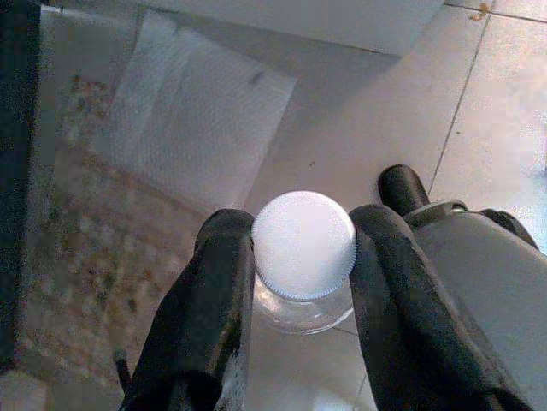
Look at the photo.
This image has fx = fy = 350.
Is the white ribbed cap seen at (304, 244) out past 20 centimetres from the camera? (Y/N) N
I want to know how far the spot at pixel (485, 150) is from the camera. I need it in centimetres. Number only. 58.0
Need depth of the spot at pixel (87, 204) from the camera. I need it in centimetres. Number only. 75.8
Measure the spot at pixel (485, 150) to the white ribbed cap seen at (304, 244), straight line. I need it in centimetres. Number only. 60.6
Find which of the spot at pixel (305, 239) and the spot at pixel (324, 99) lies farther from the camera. spot at pixel (324, 99)
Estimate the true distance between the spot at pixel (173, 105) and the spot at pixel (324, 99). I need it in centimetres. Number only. 28.9
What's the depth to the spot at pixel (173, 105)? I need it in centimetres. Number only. 67.1
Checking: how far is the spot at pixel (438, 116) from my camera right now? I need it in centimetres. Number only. 58.2
